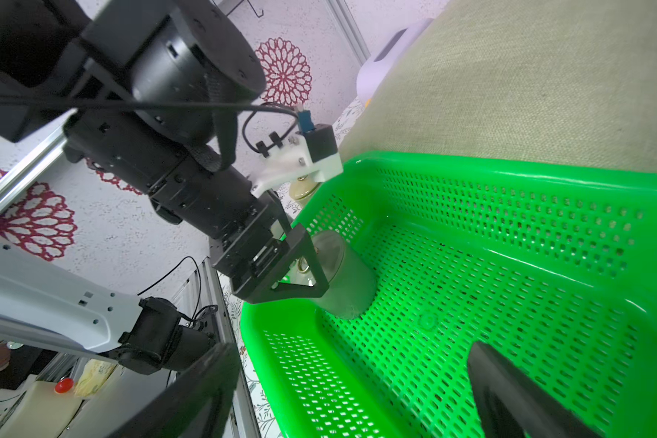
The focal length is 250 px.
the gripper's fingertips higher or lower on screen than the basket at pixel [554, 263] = Lower.
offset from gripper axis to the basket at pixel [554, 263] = Right 18.0 cm, down 4.6 cm.
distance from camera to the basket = 22.4 cm.
